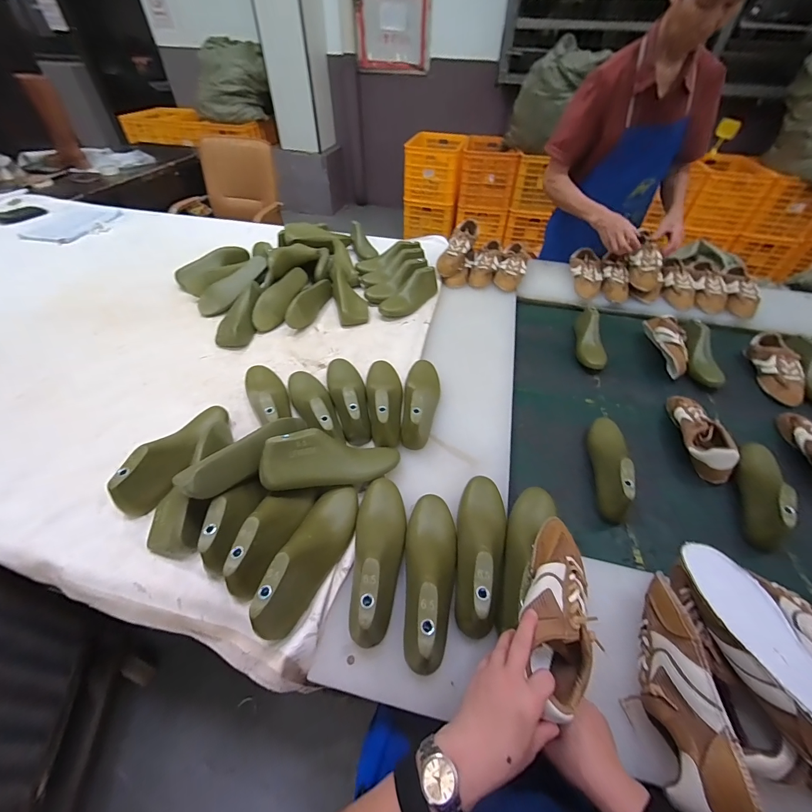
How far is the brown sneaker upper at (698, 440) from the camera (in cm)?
77.5
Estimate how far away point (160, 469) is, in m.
0.608
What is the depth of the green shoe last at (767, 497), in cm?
68.5
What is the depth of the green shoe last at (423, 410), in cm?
74.5
